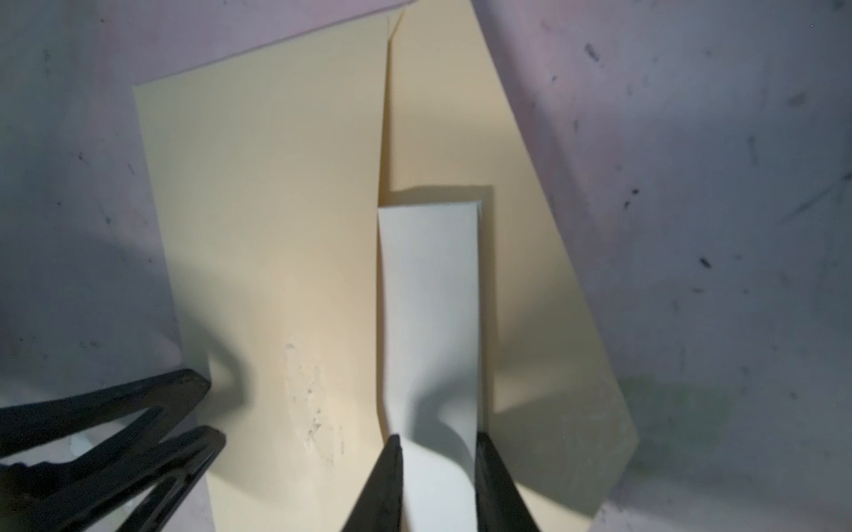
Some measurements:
Placing cropped thumbnails of the envelope at (276, 207) and the letter at (428, 285) side by side in their original left-to-right order, which would be at the right end, the letter at (428, 285) or the envelope at (276, 207)?
Options: the envelope | the letter
Answer:
the letter
Which way should the wrist shift in the image, right or left, to go from hovering above the envelope at (276, 207) to hovering above the letter at (428, 285)?
Options: right | left
Answer:
right
